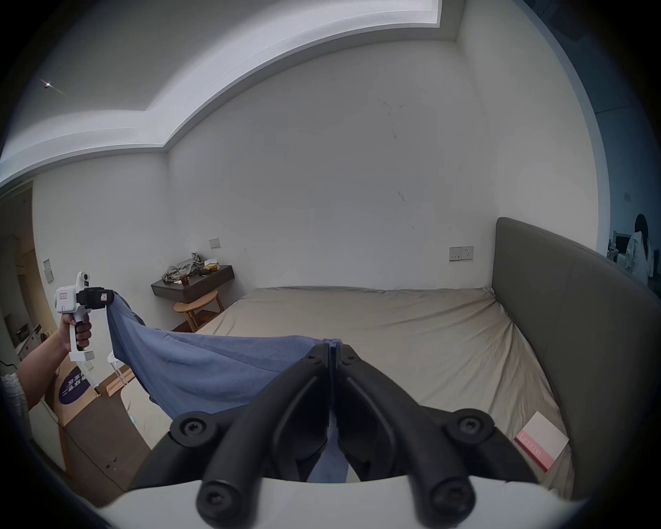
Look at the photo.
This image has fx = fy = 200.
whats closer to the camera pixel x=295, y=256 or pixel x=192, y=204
pixel x=295, y=256
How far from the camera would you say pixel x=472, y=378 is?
approximately 0.53 m
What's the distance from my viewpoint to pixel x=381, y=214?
approximately 1.22 m
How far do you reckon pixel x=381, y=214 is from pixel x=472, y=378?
approximately 1.05 m
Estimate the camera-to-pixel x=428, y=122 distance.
approximately 0.91 m
